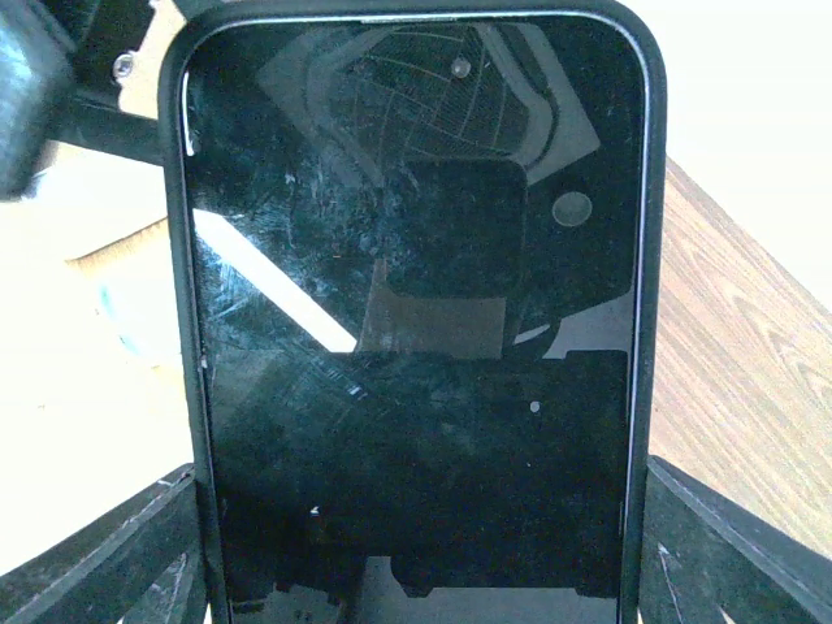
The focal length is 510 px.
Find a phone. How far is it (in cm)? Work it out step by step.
Location: (414, 189)
Opposite edges: (180, 312), (655, 312)
Apparent size = 655 - 180 = 475 px
Real size: about 7.5 cm
Depth = focal length * real size / apparent size = 510 * 7.5 / 475 = 8.1 cm
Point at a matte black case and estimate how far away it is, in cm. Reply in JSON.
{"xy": [654, 68], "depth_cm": 7.3}
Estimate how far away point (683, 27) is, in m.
0.42
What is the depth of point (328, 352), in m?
0.08
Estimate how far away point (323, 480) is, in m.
0.09
